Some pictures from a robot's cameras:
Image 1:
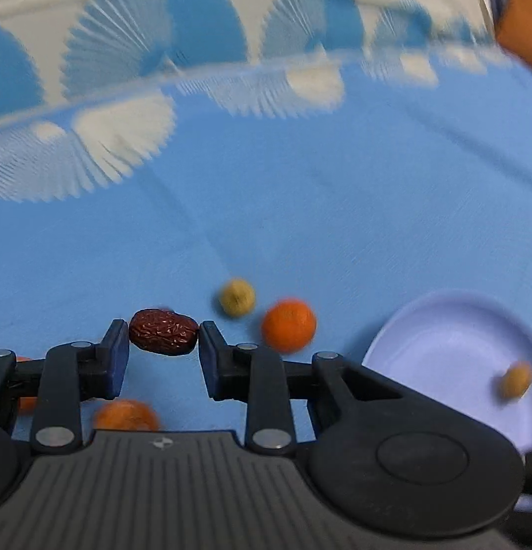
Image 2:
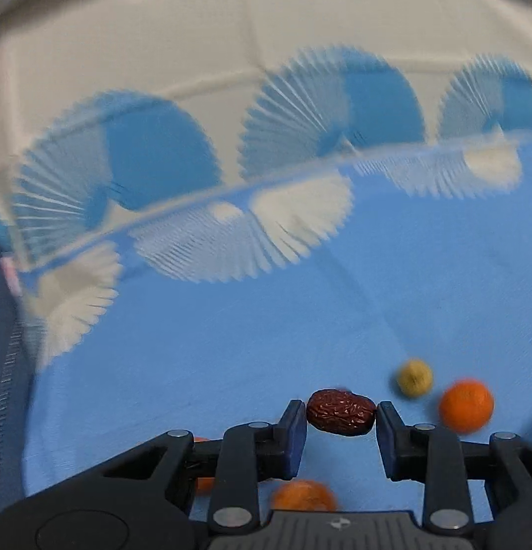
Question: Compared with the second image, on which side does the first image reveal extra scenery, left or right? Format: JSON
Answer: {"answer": "right"}

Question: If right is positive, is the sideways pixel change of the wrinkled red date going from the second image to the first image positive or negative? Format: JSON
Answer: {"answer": "negative"}

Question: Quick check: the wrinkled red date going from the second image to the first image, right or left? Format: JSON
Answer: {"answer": "left"}

